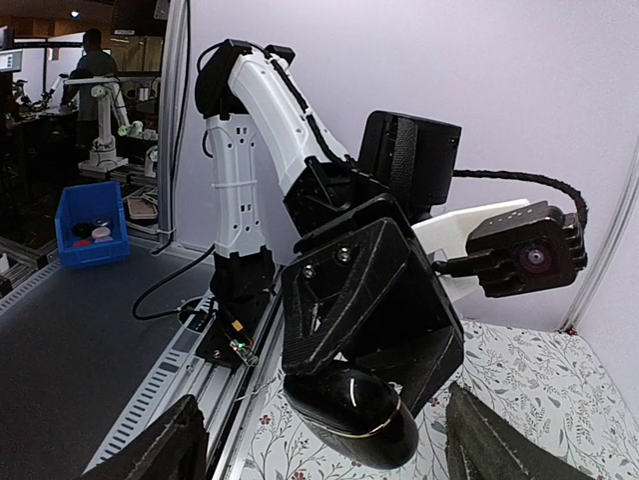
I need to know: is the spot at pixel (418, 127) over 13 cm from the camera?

yep

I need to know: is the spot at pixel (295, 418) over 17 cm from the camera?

yep

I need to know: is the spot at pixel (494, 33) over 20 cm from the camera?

yep

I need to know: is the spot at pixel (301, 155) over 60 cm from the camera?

nope

